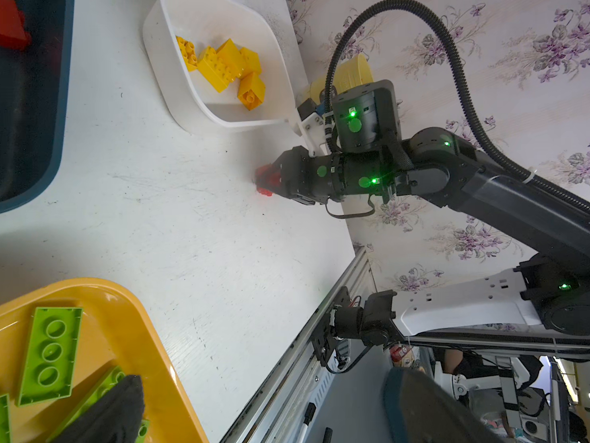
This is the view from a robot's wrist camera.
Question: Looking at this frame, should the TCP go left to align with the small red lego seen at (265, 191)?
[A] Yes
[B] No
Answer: [A] Yes

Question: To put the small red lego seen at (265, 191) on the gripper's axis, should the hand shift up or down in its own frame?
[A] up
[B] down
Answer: [B] down

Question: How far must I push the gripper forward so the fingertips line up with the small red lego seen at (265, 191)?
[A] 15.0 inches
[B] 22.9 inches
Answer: [A] 15.0 inches

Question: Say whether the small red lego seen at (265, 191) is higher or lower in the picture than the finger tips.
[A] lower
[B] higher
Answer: [B] higher

